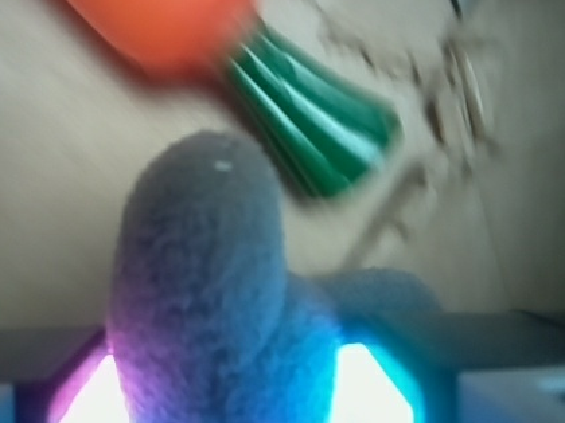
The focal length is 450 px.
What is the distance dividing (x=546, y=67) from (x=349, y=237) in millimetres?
55

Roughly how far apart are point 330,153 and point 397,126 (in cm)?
1.9

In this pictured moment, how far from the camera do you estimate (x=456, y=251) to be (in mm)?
96

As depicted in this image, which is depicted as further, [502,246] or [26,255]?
[502,246]

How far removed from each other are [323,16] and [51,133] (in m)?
0.057

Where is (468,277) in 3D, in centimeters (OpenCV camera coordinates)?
(3.8, 1.4, 9.6)

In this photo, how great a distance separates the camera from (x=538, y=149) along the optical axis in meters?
0.097

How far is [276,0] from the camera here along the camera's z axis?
85mm

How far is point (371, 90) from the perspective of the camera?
0.090 metres

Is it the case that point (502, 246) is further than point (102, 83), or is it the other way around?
point (502, 246)

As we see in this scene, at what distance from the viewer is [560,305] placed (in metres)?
0.101

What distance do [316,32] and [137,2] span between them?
0.127ft

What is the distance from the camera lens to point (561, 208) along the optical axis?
99 mm

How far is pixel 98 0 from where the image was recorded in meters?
0.061

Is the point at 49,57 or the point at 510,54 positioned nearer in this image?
the point at 49,57

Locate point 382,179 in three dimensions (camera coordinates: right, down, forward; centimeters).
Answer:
(2.0, -0.6, 9.1)

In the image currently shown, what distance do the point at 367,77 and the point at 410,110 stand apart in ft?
0.036

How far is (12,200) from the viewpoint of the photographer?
0.075m

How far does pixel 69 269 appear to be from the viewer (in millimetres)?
78

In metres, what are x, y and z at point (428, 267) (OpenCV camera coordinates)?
(0.030, 0.011, 0.095)

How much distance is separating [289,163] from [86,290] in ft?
0.147
